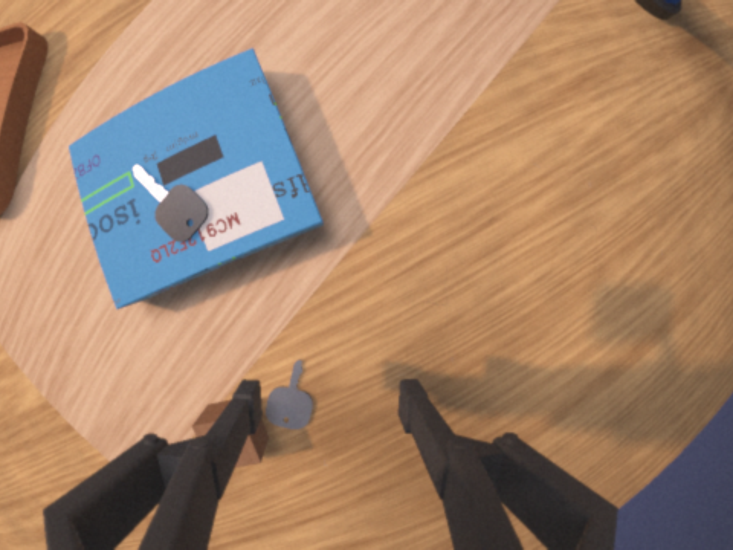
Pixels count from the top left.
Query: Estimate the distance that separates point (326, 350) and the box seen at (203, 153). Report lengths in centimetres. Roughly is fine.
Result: ~13 cm
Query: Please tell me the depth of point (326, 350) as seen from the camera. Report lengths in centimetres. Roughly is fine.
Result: ~22 cm
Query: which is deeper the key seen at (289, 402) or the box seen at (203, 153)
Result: the key
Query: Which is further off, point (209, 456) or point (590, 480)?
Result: point (590, 480)
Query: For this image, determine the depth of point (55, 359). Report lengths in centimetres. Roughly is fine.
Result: ~20 cm
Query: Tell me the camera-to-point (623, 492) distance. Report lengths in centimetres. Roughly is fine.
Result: ~26 cm
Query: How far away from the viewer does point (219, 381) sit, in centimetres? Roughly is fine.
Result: ~21 cm
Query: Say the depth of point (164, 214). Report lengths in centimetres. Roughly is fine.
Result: ~17 cm
